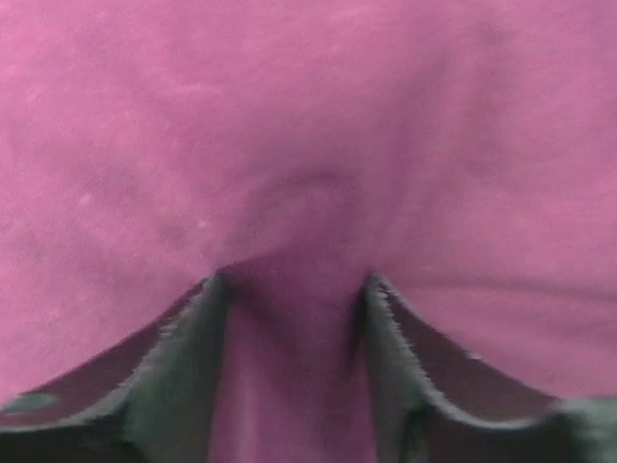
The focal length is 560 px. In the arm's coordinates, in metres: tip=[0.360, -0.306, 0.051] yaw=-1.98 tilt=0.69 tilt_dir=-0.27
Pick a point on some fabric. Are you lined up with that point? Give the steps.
Fabric: pixel (463, 71)
Going straight down, the gripper lands at: (295, 280)
Offset right in the picture ≈ 0.042 m
Offset up in the picture ≈ 0.055 m
Picture right, in the arm's axes = (cos(yaw), sin(yaw)) = (cos(-1.98), sin(-1.98)) = (-0.398, -0.917)
Picture up, in the arm's axes = (-sin(yaw), cos(yaw)) = (0.917, -0.398)
Move = offset right × picture right + offset up × picture up = 0.042 × (-0.398, -0.917) + 0.055 × (0.917, -0.398) = (0.034, -0.060) m
Target = tip + move = (0.360, -0.306) + (0.034, -0.060) = (0.394, -0.366) m
Distance to move = √(0.034² + (-0.060)²) = 0.069 m
Lined up (within 0.02 m)? 0.069 ≥ 0.02, so no
